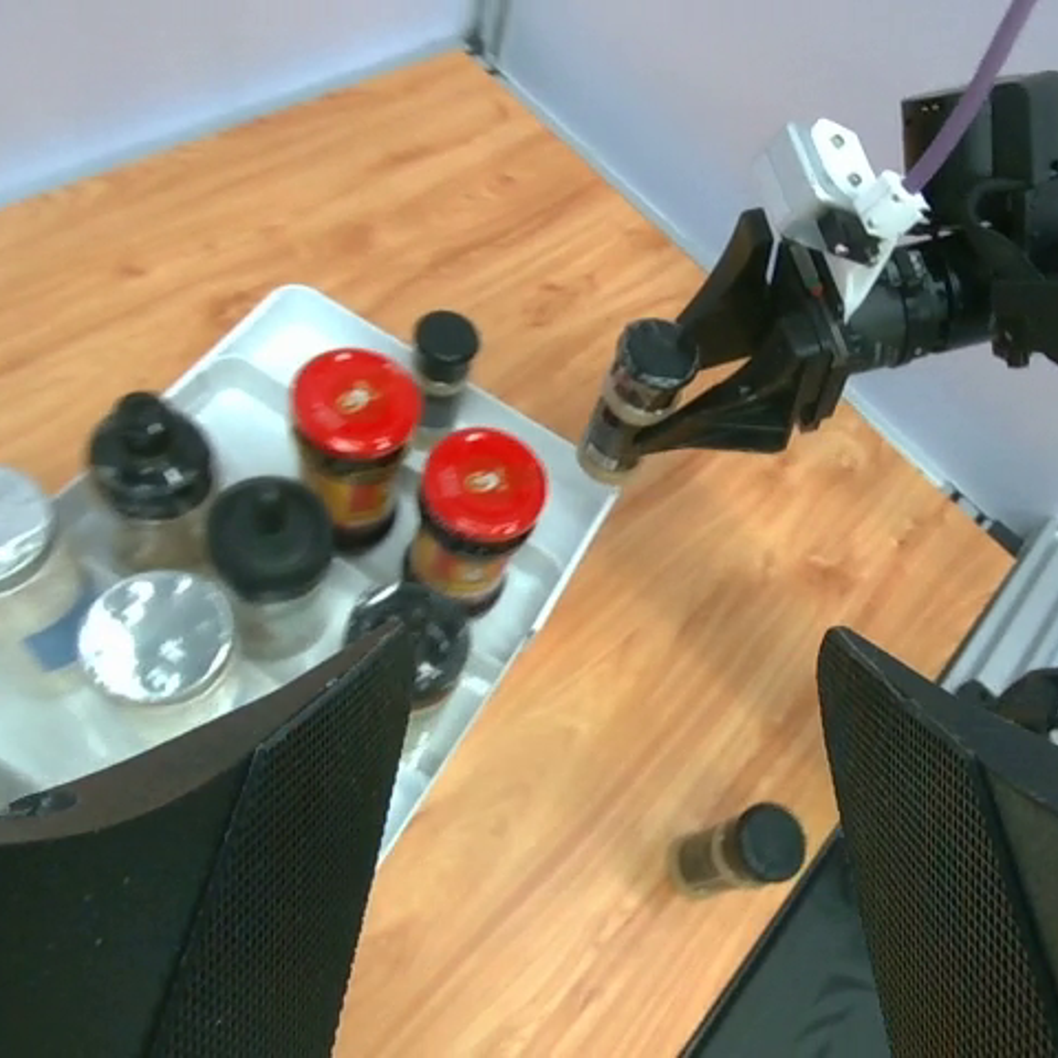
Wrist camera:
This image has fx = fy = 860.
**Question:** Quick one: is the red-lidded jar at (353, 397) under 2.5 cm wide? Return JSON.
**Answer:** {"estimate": false}

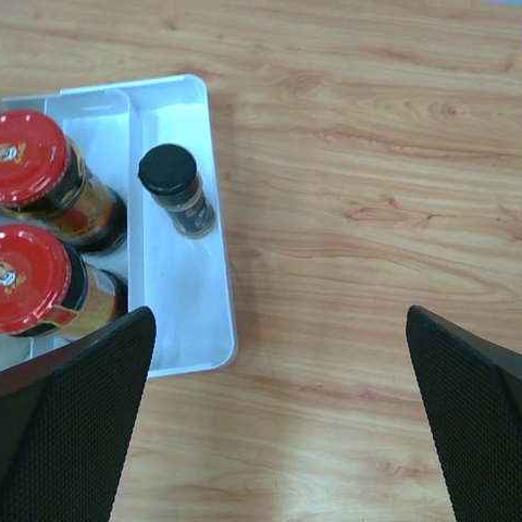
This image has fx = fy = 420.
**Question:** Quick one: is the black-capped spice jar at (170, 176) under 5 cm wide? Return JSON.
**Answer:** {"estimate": true}

